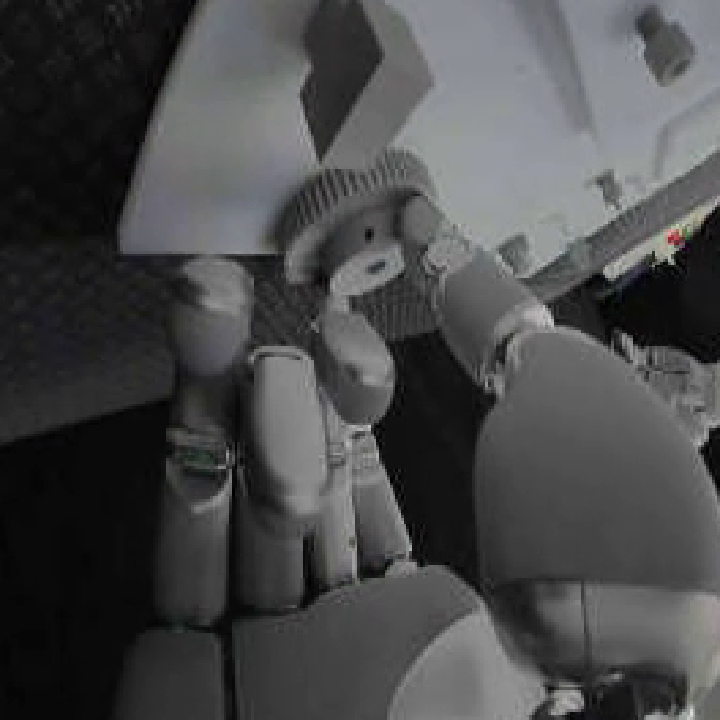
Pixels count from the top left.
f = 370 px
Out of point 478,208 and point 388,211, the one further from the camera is point 478,208.
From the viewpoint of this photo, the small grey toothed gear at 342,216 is 0.117 m away.
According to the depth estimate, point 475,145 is 0.126 m from the camera.
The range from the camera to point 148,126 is 0.076 m.
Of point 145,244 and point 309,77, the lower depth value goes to point 309,77.
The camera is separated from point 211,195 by 0.098 m.
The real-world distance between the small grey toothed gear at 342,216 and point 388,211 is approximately 0.016 m.
